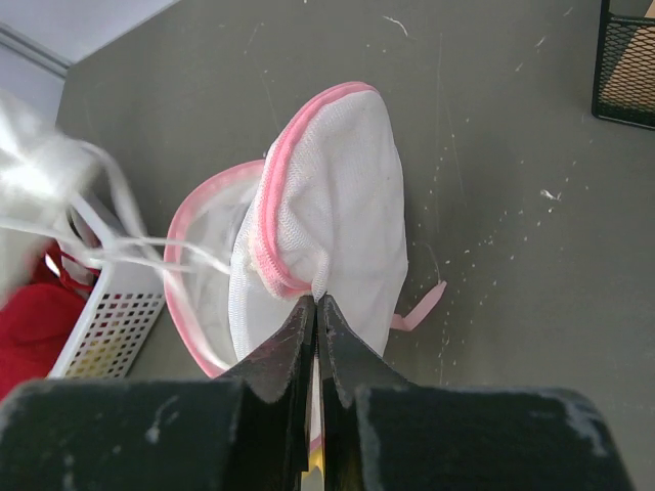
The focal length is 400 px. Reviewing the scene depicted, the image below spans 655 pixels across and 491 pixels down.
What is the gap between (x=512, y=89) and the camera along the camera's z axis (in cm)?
30.4

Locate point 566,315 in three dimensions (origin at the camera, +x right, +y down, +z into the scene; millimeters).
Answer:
(152, 42, 252)

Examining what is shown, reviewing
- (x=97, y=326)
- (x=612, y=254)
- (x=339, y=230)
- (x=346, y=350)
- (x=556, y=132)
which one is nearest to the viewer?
(x=346, y=350)

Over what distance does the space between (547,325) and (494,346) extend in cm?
3.5

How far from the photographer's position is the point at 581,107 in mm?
275

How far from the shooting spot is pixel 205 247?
272 millimetres

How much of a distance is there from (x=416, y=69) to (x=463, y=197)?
0.132 meters

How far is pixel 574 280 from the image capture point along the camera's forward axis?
25.4 cm

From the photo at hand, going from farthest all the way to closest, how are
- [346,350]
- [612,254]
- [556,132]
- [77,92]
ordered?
[77,92] > [556,132] > [612,254] > [346,350]

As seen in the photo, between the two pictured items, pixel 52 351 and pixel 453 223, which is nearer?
pixel 453 223

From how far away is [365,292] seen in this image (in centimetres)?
18.5

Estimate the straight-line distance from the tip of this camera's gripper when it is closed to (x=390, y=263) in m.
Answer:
0.066

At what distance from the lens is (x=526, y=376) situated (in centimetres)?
25.6

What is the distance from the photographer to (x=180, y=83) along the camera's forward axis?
1.785ft

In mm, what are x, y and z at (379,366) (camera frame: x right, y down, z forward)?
(11, 25, 84)

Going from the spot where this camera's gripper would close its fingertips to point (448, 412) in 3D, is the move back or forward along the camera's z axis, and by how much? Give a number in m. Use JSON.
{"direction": "back", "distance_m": 0.117}

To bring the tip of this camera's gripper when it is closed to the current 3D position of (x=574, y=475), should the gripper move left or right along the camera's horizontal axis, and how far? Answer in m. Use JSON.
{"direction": "right", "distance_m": 0.022}

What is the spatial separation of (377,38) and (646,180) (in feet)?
0.851

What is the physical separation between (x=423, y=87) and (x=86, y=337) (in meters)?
0.374

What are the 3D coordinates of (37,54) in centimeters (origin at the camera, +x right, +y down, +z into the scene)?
(-54.9, -36.7, 75.0)

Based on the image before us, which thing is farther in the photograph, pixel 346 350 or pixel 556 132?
pixel 556 132

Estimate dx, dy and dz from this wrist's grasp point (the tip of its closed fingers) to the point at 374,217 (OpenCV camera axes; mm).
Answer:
(25, -35, 36)

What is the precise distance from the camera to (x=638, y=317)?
23.3 centimetres

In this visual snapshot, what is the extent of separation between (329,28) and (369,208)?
1.061 feet

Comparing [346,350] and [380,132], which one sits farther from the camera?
[380,132]

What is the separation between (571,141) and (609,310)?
0.381ft

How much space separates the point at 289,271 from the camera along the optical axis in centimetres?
14.0
